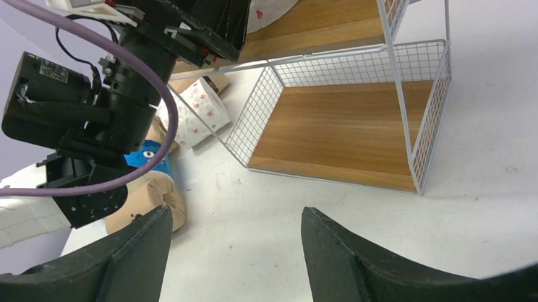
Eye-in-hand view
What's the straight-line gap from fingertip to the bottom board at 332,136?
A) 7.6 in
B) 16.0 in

B

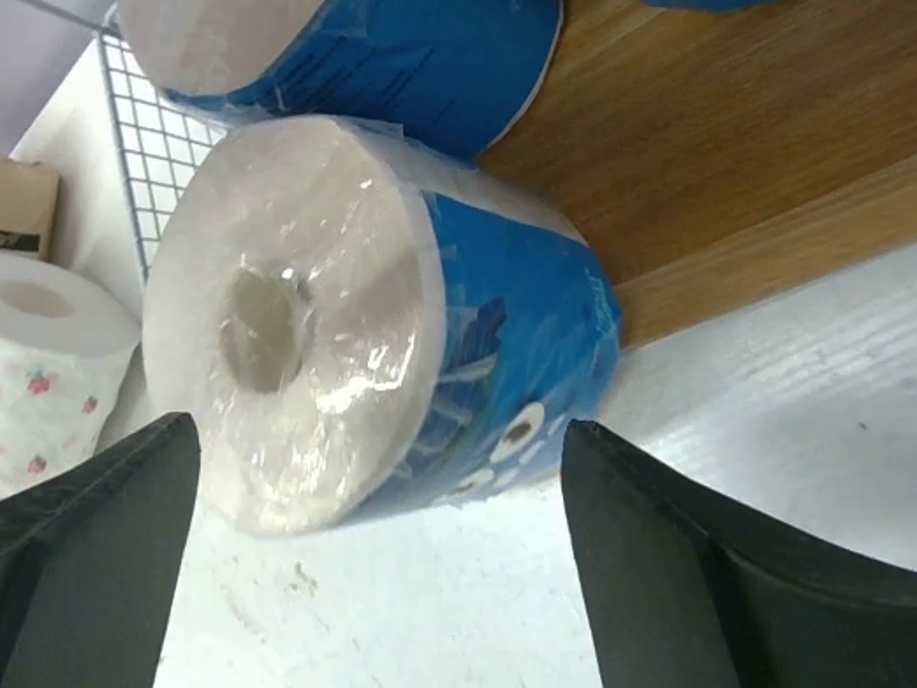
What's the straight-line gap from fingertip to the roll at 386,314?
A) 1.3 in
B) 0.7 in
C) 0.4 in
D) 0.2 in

A

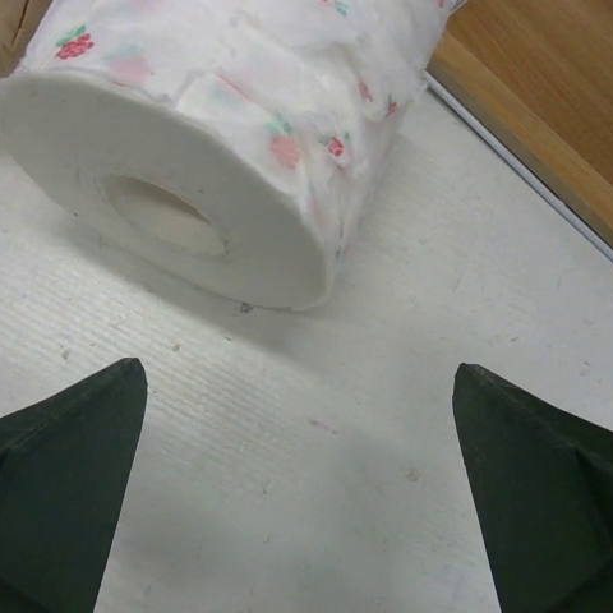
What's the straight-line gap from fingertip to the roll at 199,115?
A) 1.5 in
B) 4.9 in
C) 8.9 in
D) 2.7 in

D

